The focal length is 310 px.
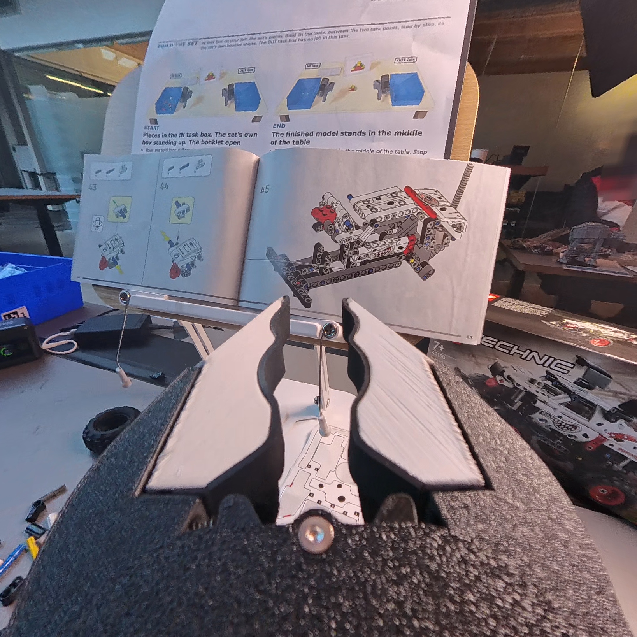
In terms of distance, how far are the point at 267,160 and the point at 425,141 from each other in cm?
12.0

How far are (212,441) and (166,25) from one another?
40.5 centimetres

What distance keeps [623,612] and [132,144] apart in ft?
1.790

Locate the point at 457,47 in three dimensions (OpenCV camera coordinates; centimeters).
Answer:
(10.0, -19.3, 23.5)

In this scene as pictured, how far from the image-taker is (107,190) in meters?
0.308

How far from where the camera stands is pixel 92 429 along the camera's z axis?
0.317 m

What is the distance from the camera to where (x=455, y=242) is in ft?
0.734

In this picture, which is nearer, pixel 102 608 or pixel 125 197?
pixel 102 608

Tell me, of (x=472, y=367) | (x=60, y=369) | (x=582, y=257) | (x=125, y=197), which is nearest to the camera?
(x=125, y=197)

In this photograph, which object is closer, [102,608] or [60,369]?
[102,608]

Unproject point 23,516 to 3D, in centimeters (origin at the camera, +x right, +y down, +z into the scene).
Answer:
(-25.0, 16.9, 25.7)

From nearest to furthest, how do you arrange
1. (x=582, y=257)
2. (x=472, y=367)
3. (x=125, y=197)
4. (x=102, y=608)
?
1. (x=102, y=608)
2. (x=125, y=197)
3. (x=472, y=367)
4. (x=582, y=257)

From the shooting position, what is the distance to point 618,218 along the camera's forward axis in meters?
1.385

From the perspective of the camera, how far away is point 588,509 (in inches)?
10.98

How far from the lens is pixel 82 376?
44.5 centimetres

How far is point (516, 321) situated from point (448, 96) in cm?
20.8

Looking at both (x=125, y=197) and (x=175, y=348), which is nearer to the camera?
(x=125, y=197)

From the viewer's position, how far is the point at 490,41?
3.007 m

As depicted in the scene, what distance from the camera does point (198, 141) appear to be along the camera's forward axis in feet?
0.941

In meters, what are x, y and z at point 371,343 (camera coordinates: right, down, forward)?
(0.017, 0.009, 0.104)

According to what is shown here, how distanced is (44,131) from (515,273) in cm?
646.8

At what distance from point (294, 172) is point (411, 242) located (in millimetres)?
103

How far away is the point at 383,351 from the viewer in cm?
10.1
